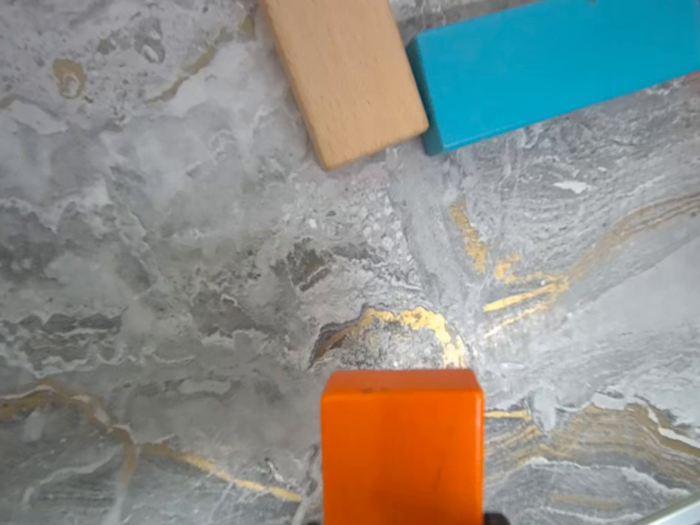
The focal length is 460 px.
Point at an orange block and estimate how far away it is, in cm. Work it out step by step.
Pixel: (402, 421)
Opposite edges: (324, 523), (482, 523)
Apparent size = 482 − 324 = 158 px
Actual size ≈ 2.8 cm
Distance = focal length × actual size / apparent size = 460 × 2.8 / 158 = 8.2 cm
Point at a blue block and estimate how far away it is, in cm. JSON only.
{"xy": [507, 69], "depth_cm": 15.0}
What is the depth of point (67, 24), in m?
0.15
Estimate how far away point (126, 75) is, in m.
0.15
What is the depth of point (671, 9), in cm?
15.4
